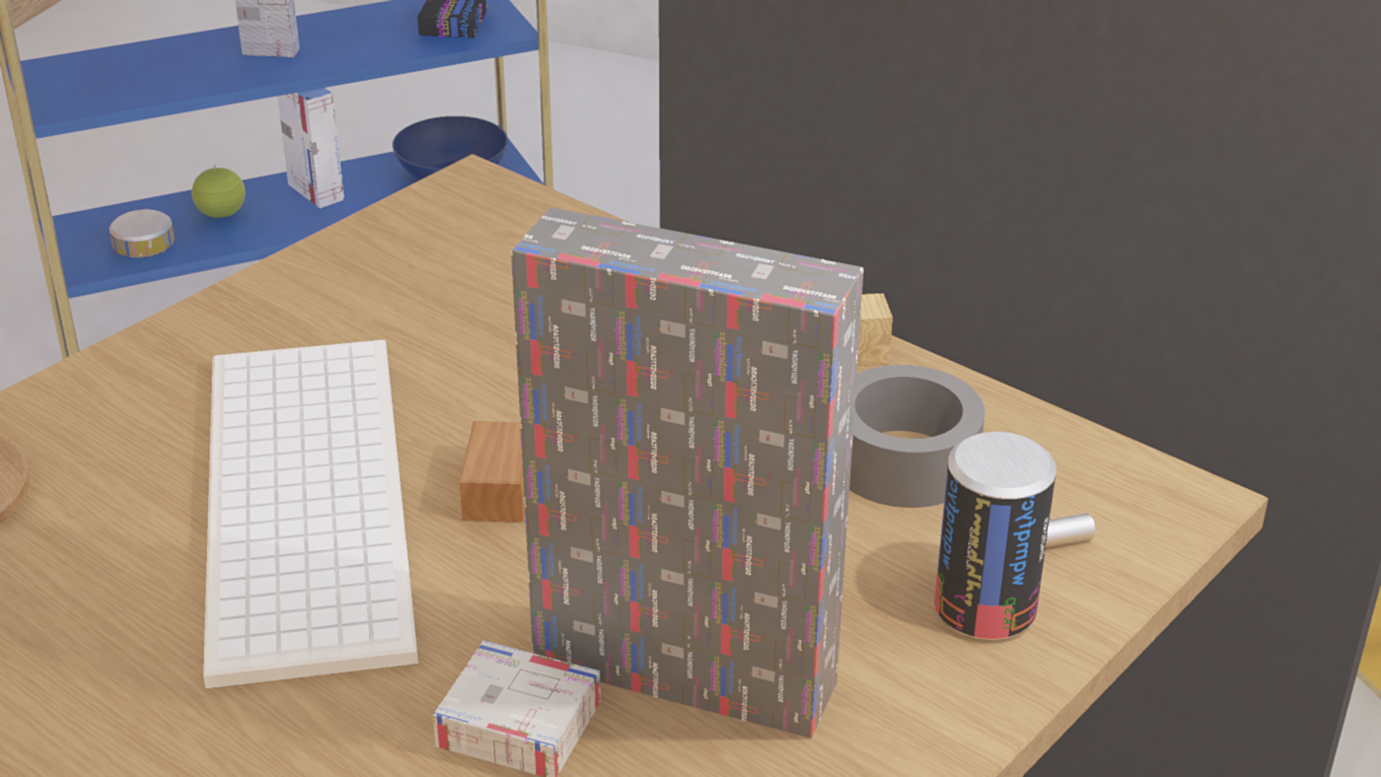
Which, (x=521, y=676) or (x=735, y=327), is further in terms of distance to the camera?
(x=521, y=676)

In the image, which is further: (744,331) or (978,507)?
(978,507)

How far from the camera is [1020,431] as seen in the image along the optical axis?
1445mm

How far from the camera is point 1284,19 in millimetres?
1515

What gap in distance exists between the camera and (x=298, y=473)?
137.0 cm

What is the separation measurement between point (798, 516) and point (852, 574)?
0.749 ft

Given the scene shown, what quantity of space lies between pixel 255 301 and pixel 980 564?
667 millimetres

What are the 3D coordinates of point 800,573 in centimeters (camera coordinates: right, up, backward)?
(6.2, -10.4, -111.6)

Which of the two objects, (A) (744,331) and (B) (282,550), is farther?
(B) (282,550)

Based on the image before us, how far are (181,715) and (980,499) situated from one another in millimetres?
501

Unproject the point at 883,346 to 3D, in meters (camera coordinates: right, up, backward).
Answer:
(0.147, 0.032, -1.506)

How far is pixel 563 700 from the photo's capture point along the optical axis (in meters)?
1.172

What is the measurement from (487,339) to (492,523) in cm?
23.0

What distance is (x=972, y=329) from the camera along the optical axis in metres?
1.863

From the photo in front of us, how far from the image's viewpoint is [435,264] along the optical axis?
1.635 m

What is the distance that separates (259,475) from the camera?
1.368 metres

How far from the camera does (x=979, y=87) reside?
173.3 cm
